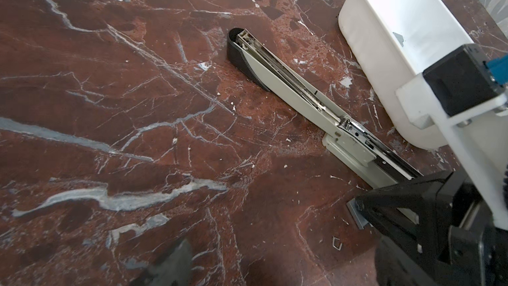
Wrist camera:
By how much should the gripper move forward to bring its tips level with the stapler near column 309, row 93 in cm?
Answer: around 15.1 cm
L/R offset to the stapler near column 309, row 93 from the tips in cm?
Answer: right by 3.0 cm
